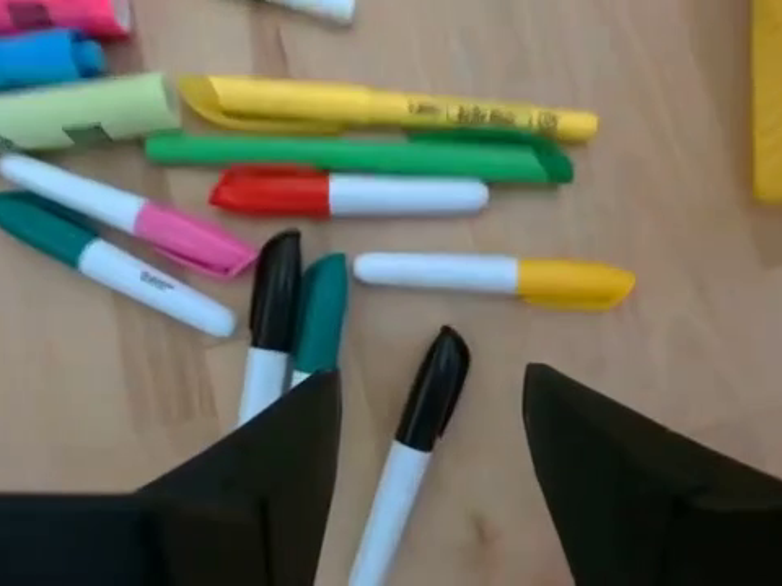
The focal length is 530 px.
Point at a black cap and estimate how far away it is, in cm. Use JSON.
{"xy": [437, 384], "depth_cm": 15.8}
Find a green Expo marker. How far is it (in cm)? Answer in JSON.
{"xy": [326, 277], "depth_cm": 16.2}
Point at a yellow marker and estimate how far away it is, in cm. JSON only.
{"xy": [261, 104], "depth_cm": 16.7}
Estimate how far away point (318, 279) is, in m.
0.162
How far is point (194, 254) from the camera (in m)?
0.164
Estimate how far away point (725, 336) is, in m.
0.174
